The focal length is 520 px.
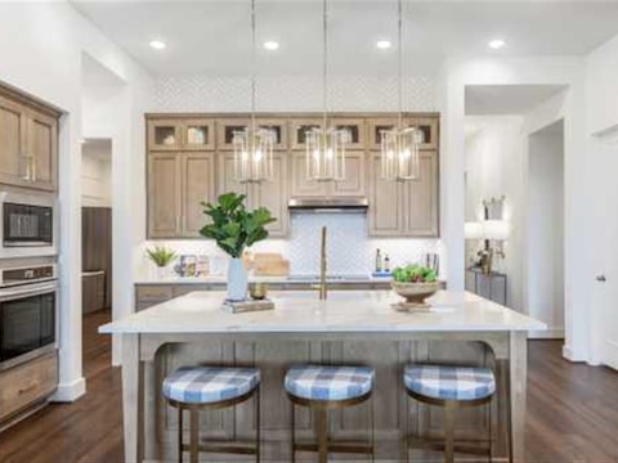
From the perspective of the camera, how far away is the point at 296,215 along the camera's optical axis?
607cm

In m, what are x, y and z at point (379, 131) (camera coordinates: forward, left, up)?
(5.78, -0.79, 1.12)

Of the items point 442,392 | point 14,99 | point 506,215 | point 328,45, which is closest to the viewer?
point 442,392

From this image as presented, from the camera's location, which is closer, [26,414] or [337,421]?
[337,421]

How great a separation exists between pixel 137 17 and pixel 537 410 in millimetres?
4583

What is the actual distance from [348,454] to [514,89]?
428 cm

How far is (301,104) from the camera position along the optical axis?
610cm

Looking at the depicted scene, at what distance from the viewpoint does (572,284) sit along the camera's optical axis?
5446mm

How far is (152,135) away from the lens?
234 inches

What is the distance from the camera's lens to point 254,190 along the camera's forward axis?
5851 millimetres

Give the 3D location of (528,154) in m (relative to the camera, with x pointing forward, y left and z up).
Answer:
(6.55, -2.83, 0.99)

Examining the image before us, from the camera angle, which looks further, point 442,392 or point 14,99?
point 14,99

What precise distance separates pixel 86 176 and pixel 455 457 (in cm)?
778

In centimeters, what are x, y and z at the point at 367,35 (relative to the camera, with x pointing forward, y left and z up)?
(485, -55, 184)

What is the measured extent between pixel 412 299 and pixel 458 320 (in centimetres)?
39

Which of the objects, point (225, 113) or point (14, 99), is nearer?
point (14, 99)

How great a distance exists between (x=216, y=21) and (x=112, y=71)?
1.23 m

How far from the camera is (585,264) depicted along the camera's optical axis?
17.6 ft

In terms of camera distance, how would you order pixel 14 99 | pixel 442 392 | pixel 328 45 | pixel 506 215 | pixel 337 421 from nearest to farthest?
1. pixel 442 392
2. pixel 337 421
3. pixel 14 99
4. pixel 328 45
5. pixel 506 215

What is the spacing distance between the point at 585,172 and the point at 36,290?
17.0 ft

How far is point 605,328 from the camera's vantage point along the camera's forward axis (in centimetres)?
518

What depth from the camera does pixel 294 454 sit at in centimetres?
288

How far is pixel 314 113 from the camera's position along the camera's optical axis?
582 centimetres
